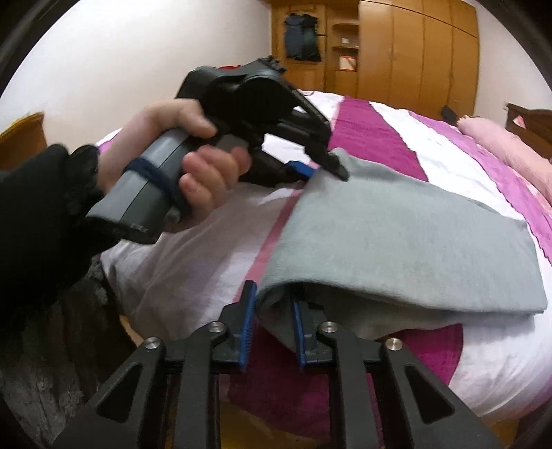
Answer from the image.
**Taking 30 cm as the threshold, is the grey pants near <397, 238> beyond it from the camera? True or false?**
False

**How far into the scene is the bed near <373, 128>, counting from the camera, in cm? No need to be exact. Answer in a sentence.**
The camera is separated from the bed near <373, 128> by 49 cm.

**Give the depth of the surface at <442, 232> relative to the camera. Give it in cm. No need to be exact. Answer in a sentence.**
Looking through the camera, the surface at <442, 232> is about 16 cm away.

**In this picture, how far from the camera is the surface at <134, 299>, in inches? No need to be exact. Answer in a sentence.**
The depth of the surface at <134, 299> is 7 in.

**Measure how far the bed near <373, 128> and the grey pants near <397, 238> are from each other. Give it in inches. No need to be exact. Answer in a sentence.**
Measured in 3D, the distance from the bed near <373, 128> to the grey pants near <397, 238> is 19 in.

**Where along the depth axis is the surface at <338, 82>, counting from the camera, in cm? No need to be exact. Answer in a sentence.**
The camera sees the surface at <338, 82> at a depth of 226 cm.

